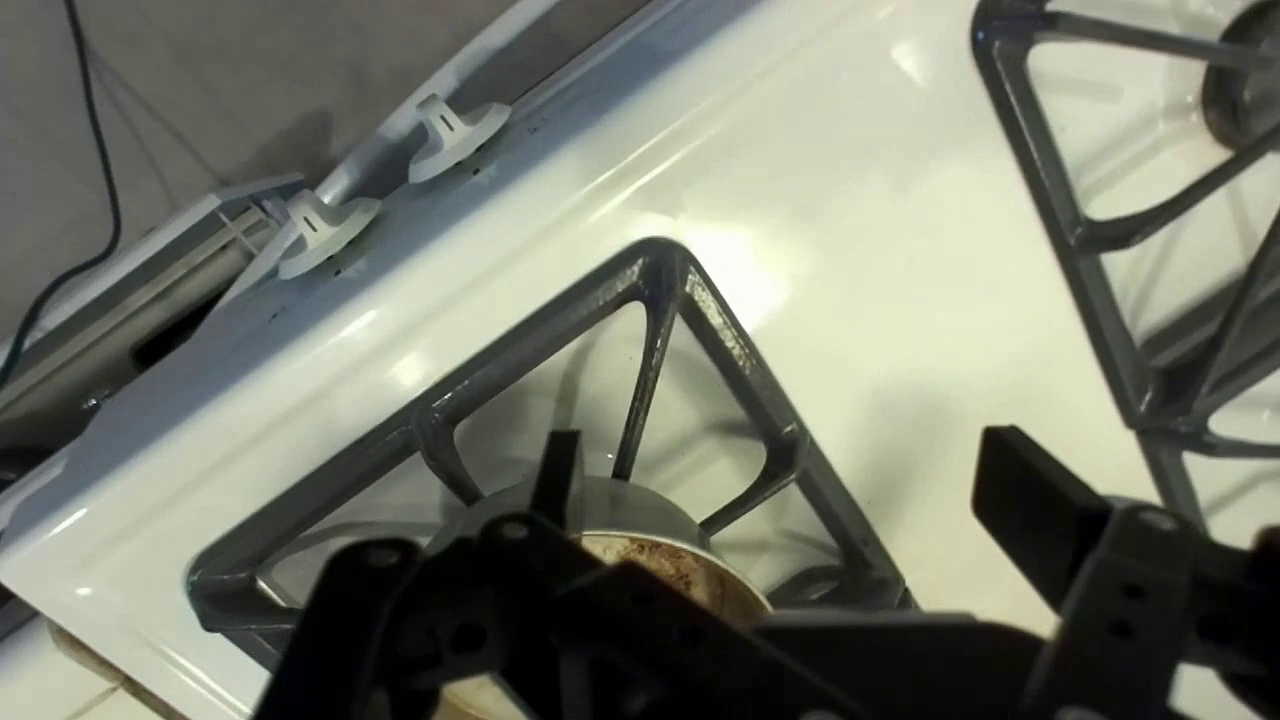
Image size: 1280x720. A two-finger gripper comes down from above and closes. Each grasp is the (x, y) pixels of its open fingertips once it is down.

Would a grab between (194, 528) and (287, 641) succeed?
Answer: Yes

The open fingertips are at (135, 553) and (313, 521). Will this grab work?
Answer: No

